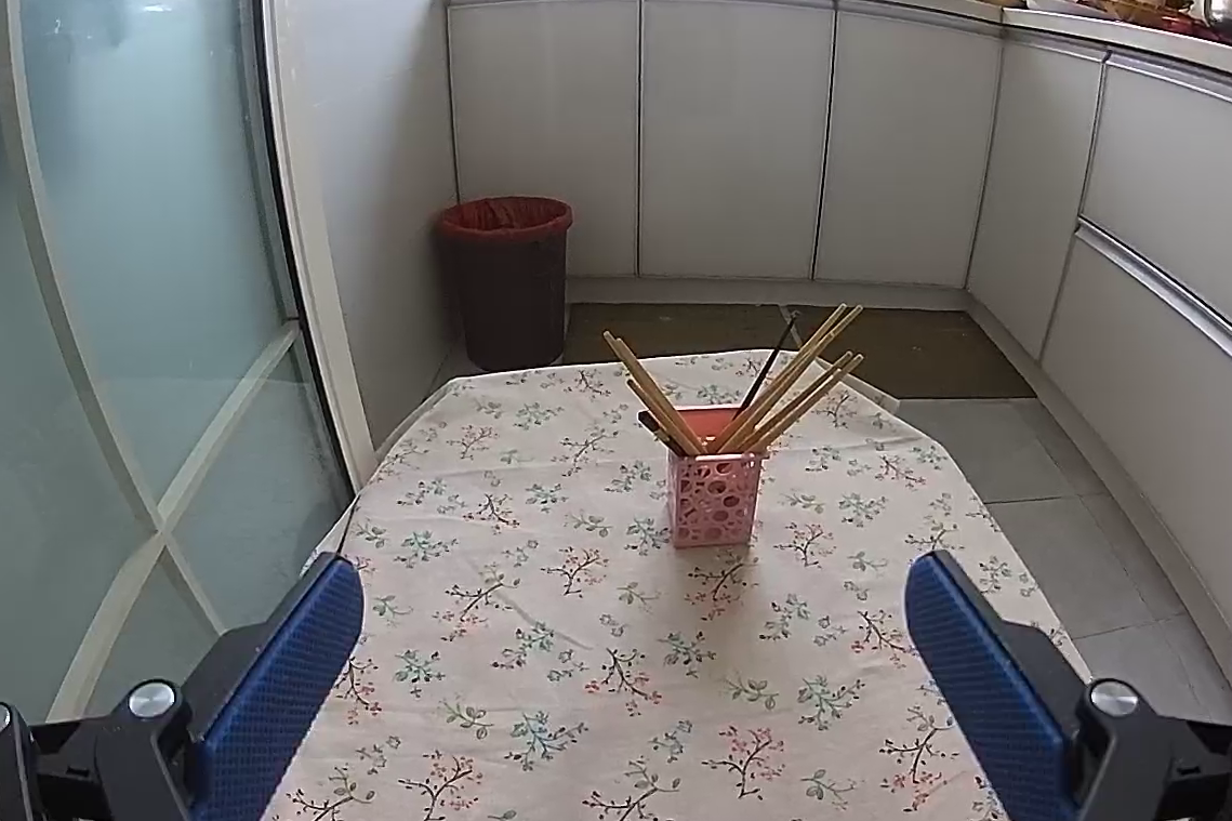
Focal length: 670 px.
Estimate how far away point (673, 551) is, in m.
0.567
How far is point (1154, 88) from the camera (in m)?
0.744
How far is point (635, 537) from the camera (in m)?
0.581
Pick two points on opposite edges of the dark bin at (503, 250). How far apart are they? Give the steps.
True span ≈ 22.0 cm
Edge pixels: (452, 288), (565, 277)
Span in pixels = √((565 - 452)² + (288 - 277)²) = 114 px
